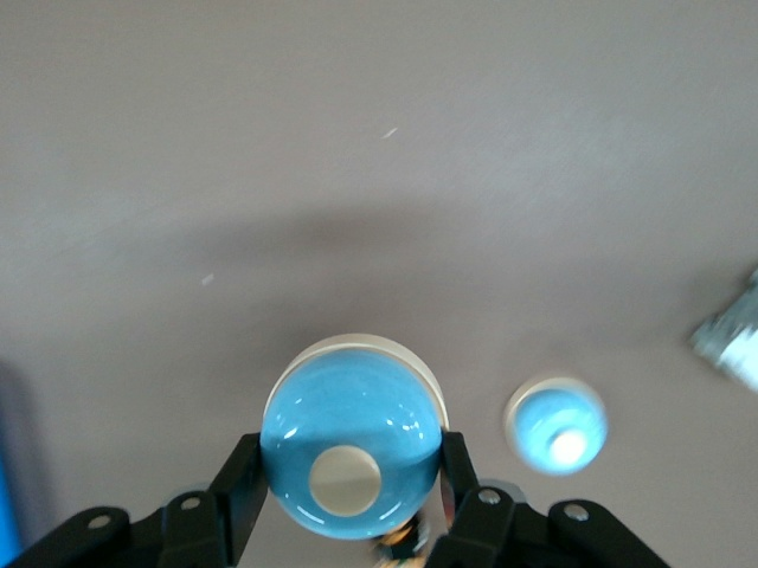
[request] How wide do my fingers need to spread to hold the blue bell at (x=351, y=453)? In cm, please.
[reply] 5.3 cm
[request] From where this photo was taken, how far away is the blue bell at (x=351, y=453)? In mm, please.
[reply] Around 122 mm.
